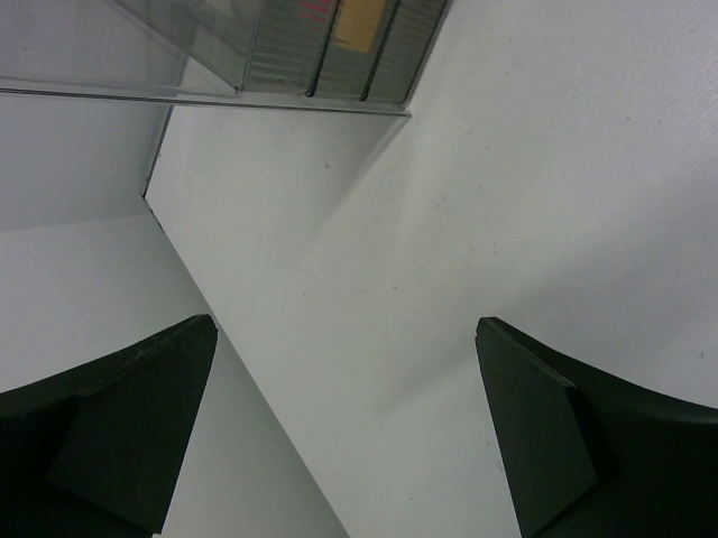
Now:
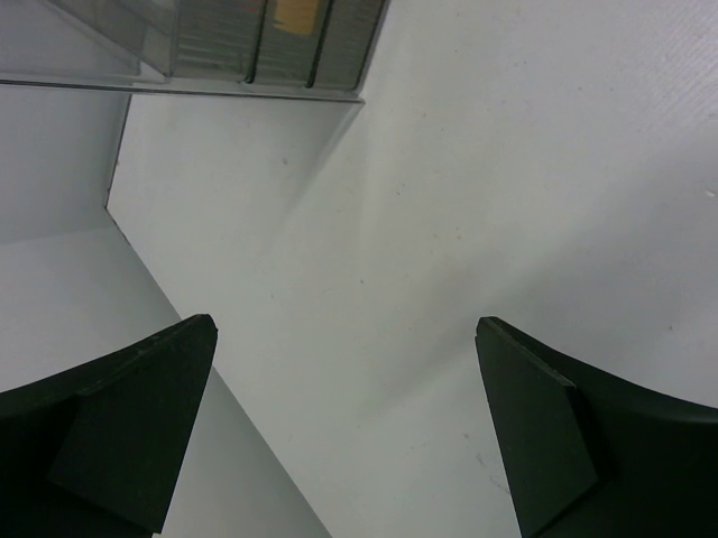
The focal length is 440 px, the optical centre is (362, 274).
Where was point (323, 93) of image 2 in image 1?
[374, 106]
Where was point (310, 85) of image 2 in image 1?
[363, 99]
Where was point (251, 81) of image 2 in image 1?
[311, 95]
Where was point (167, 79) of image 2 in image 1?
[238, 92]
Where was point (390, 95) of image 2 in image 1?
[438, 111]
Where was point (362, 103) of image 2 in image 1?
[409, 116]
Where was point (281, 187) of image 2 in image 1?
[321, 191]
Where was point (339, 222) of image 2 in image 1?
[377, 229]
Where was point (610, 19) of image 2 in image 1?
[664, 54]
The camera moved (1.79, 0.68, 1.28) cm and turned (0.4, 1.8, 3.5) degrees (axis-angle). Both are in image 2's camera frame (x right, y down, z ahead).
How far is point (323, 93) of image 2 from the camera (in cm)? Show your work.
Match in image 1: (374, 106)
Lens distortion: small
Without the rotation = (374, 106) rotated by (-0.4, -1.8, -3.5) degrees = (350, 110)
Disparity in x = 350 - 323 = 27 px
Pixels from centre = 350 - 362 = -12 px
Depth = (focal length × move right - pixels from centre × move ahead) / disparity = (440 × 1.79 - (-12) × 1.28) / 27 = (787.6 - (-15.36)) / 27 = 802.96 / 27 = 29.7 cm
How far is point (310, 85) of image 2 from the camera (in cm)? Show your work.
Match in image 1: (363, 99)
Lens distortion: small
Without the rotation = (363, 99) rotated by (-0.4, -1.8, -3.5) degrees = (339, 103)
Disparity in x = 339 - 310 = 29 px
Pixels from centre = 339 - 362 = -23 px
Depth = (focal length × move right - pixels from centre × move ahead) / disparity = (440 × 1.79 - (-23) × 1.28) / 29 = (787.6 - (-29.44)) / 29 = 817.04 / 29 = 28.2 cm
